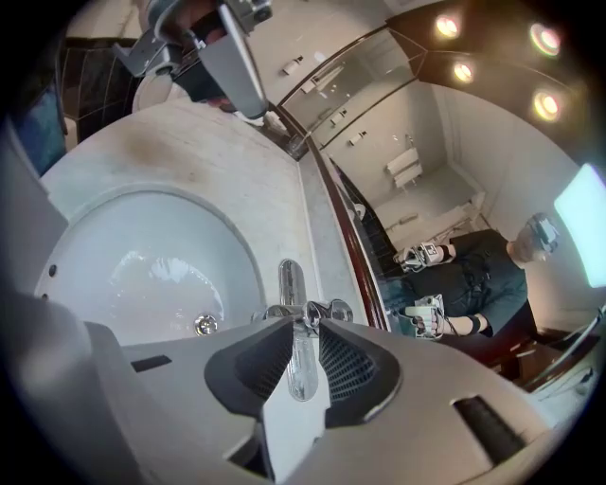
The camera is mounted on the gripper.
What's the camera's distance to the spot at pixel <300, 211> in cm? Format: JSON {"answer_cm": 46.6}
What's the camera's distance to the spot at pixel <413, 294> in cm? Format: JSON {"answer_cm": 62.6}
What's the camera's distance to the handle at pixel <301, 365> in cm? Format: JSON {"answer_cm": 20.3}
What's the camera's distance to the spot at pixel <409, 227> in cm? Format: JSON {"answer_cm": 142.5}
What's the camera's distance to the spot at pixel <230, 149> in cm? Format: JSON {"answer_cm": 34.8}
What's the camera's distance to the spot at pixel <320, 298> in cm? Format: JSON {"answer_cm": 32.5}
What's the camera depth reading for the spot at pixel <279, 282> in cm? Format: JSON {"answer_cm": 27.0}
